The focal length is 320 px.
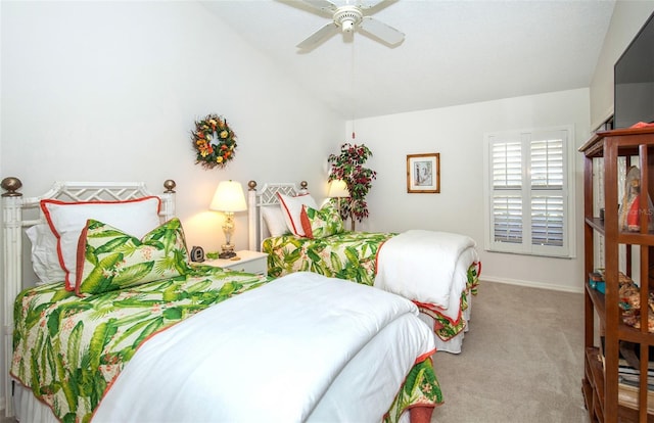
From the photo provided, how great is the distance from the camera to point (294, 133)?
4340mm

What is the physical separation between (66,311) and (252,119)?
8.84 feet

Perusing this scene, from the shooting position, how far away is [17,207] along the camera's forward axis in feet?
6.16

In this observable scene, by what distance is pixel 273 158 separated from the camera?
3980mm

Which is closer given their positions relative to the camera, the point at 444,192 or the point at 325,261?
the point at 325,261

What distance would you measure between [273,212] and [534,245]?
3382 millimetres

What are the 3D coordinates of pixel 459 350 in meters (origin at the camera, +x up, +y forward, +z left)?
(-1.10, 2.53, -1.05)

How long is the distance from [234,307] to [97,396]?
1.84 ft

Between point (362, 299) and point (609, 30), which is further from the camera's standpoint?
point (609, 30)

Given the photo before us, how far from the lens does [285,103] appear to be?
415 cm

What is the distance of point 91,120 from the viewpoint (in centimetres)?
232

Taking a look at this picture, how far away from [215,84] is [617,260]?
3349 mm

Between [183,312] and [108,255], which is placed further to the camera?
[108,255]

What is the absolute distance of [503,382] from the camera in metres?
2.13

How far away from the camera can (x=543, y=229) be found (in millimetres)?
4098

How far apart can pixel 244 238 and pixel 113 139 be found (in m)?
1.62

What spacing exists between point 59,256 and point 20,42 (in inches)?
54.0

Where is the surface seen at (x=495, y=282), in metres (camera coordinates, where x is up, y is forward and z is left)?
(-0.98, 4.41, -2.32)

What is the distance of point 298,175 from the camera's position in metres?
4.43

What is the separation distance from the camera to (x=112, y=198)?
2414mm

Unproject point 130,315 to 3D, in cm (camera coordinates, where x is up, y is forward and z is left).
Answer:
(-45, 138, 85)

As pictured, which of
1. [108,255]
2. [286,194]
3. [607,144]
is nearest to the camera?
[607,144]

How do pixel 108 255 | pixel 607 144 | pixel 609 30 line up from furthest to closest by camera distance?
pixel 609 30 > pixel 108 255 > pixel 607 144
